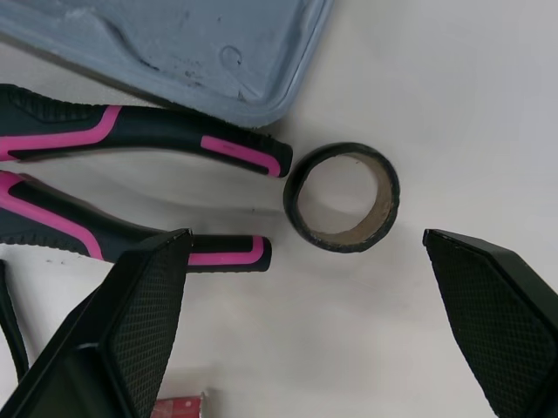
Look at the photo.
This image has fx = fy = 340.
1. Check whether the width of the dark tape roll is under 0.09 m.
a. No b. Yes
b
2. What distance is the pliers from the camera at?
a. 0.10 m b. 0.15 m
a
3. Give the depth of the dark tape roll relative to the camera.
a. 0.13 m b. 0.07 m c. 0.04 m d. 0.02 m
a
